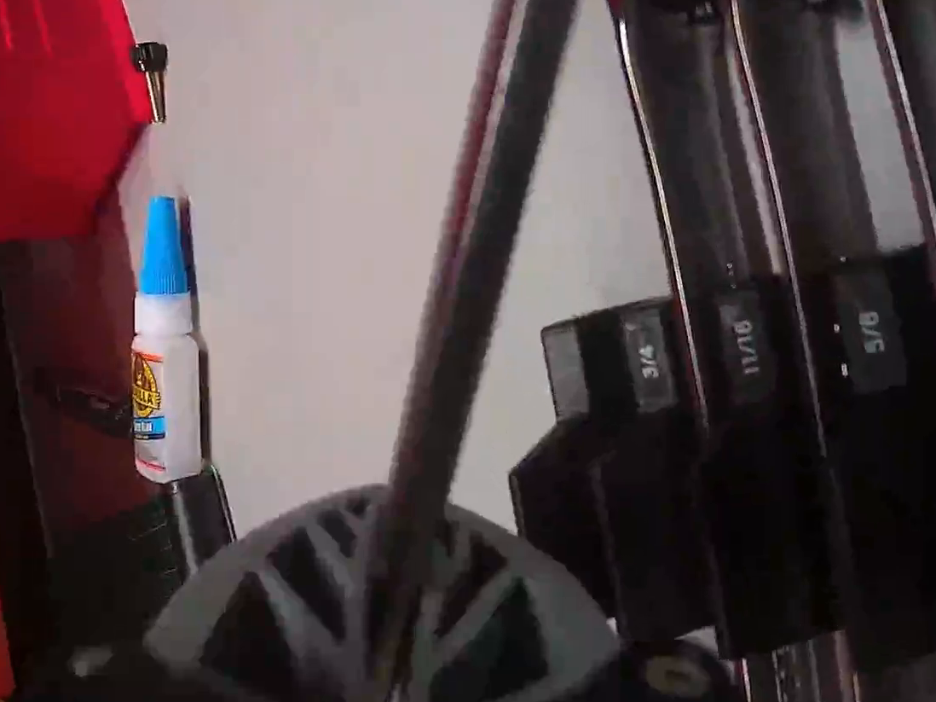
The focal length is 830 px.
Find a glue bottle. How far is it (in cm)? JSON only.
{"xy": [164, 351], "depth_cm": 30.7}
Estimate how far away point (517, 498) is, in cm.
14.4
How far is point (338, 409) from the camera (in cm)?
24.9
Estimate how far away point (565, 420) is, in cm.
15.1
